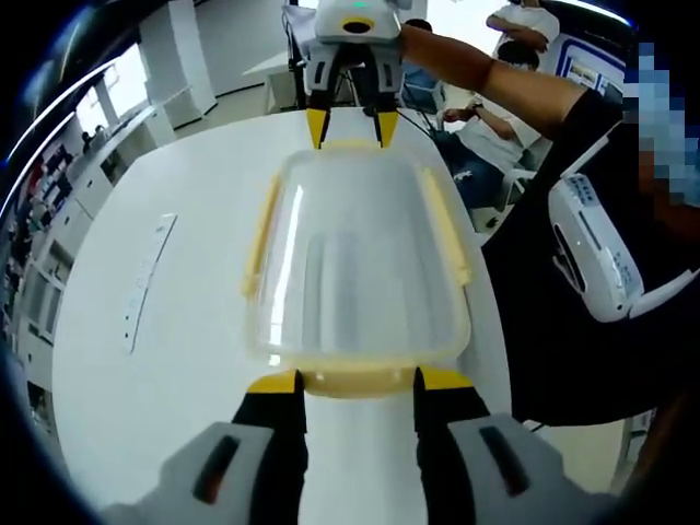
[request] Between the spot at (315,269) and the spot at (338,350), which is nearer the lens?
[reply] spot at (338,350)
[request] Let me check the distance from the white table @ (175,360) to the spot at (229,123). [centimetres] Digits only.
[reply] 303.1
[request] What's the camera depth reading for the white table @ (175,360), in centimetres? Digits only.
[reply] 22.8
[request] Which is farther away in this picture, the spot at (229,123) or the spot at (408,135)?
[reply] spot at (229,123)
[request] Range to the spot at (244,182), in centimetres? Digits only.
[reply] 41.0
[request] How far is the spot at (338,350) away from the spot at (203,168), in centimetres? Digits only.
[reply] 55.0
